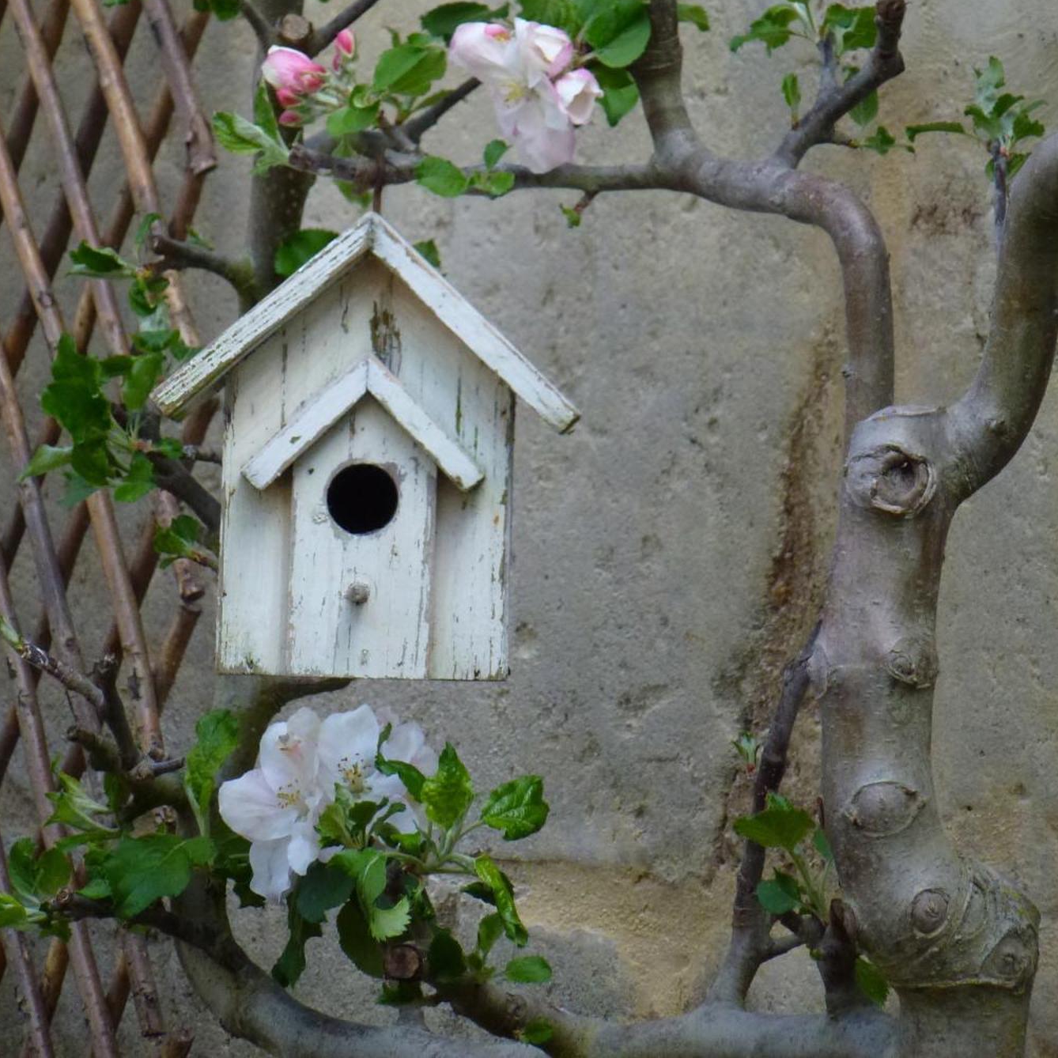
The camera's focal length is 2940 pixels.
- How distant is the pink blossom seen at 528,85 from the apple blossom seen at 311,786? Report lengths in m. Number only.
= 0.32
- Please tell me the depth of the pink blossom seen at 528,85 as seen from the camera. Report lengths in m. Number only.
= 1.28
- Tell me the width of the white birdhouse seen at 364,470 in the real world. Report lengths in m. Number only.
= 0.17
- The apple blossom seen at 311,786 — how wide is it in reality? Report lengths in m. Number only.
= 0.09
